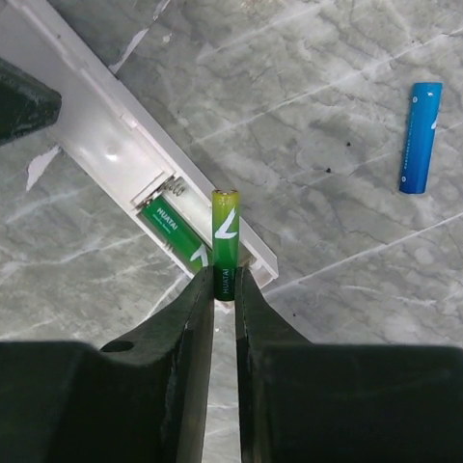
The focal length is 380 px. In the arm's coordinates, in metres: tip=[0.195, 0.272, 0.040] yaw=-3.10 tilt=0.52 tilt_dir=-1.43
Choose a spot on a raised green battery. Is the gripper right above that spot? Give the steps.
Raised green battery: pixel (225, 236)
Going straight down, the gripper lands at: (230, 247)
Error right in the image ~ 0.002 m
Error up in the image ~ 0.018 m
Image right, in the arm's axes = (cos(yaw), sin(yaw)) = (cos(-3.10), sin(-3.10)) = (-0.999, -0.042)
Image up, in the arm's axes = (-sin(yaw), cos(yaw)) = (0.042, -0.999)
Move = error right * image right + error up * image up = 0.002 * (-0.999, -0.042) + 0.018 * (0.042, -0.999) = (-0.001, -0.018) m
Target = tip + move = (0.195, 0.272) + (-0.001, -0.018) = (0.194, 0.254) m
Distance to move = sqrt((-0.001)**2 + (-0.018)**2) = 0.018 m
Lined up (within 0.02 m)? 0.018 < 0.02, so yes
